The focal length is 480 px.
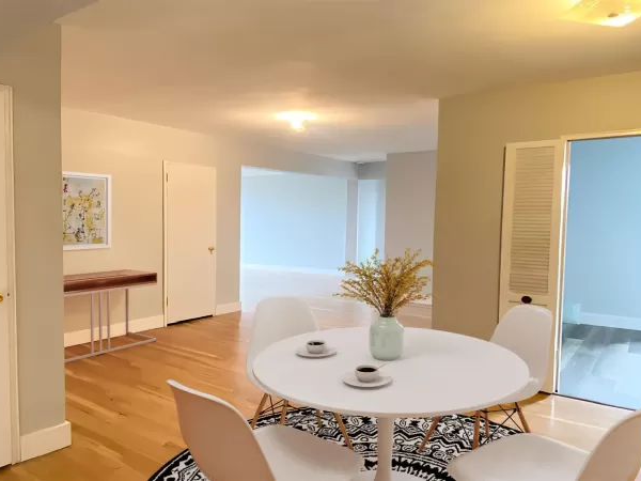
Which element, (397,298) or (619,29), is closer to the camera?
(397,298)

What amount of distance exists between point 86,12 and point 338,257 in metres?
9.29

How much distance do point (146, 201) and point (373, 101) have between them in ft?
9.47

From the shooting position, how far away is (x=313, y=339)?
231 cm

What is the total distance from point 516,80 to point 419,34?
135 cm

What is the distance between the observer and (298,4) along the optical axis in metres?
2.29

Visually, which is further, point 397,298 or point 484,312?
point 484,312

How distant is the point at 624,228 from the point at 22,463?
7026 mm

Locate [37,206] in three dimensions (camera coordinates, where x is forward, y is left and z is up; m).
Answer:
(2.63, 1.56, 0.19)

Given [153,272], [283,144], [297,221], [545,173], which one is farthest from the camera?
[297,221]

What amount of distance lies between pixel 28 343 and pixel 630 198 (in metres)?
6.97

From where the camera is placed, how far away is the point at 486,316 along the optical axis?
13.1ft

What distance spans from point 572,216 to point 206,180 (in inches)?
199

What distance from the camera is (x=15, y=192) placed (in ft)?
8.30

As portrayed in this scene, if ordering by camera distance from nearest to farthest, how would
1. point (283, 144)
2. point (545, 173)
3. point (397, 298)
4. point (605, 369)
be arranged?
point (397, 298) → point (545, 173) → point (605, 369) → point (283, 144)

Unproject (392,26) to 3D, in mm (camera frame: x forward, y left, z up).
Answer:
(2531, -380, 1131)

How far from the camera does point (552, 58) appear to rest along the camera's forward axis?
3.06 m

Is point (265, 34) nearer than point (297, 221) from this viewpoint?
Yes

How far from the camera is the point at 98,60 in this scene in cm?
320

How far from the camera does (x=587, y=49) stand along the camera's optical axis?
2.90 meters

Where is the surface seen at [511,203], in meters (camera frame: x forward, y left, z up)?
(3.81, -1.51, 0.29)

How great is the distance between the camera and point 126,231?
5.32 metres

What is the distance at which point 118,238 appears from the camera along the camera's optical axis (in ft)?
17.2
